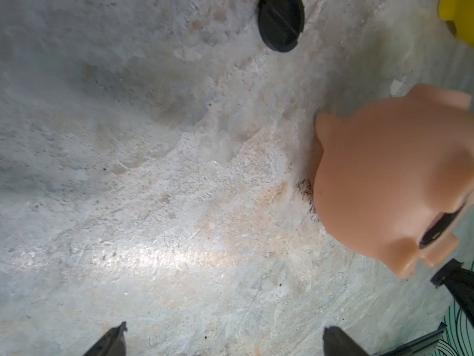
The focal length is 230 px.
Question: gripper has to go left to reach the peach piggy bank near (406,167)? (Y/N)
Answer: N

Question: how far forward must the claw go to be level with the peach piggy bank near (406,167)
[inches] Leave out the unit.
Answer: 2.7

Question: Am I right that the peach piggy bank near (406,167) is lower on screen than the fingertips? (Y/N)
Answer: N

